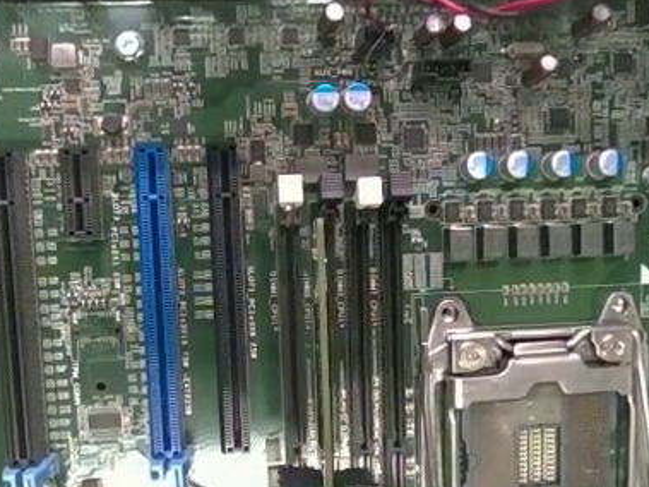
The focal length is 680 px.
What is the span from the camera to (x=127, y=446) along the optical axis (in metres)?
0.199

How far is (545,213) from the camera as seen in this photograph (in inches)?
8.43

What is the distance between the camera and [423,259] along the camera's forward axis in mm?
210

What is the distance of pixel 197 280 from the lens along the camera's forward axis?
0.660 feet

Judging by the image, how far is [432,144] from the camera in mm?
210

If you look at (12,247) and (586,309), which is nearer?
(12,247)

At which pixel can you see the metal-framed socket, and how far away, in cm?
(545,448), 21.4 cm

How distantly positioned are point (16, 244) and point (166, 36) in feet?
0.243

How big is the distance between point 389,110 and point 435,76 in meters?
0.017

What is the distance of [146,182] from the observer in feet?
0.622

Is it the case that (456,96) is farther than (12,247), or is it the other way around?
(456,96)

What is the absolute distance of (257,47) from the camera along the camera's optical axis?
20.3 centimetres

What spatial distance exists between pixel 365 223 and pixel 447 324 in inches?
1.62

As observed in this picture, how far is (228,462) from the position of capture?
0.665 ft

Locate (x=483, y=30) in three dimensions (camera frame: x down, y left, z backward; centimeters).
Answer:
(-6.5, -4.8, -21.2)

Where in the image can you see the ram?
(327,371)

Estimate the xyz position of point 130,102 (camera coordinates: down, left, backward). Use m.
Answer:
(-0.041, 0.057, -0.199)

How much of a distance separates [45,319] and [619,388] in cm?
17.8
